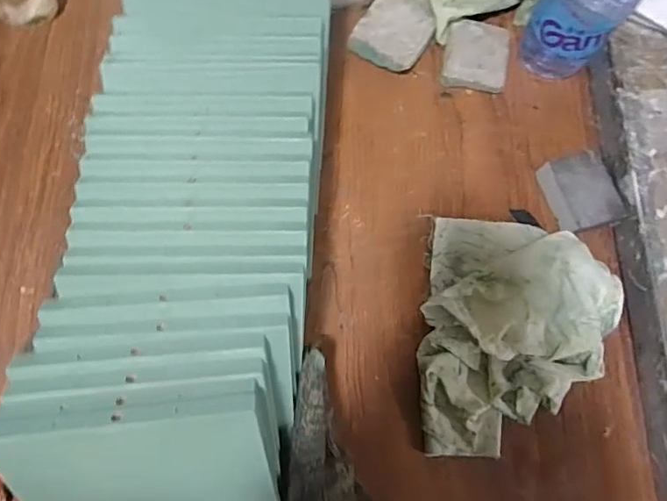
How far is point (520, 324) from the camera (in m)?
0.378
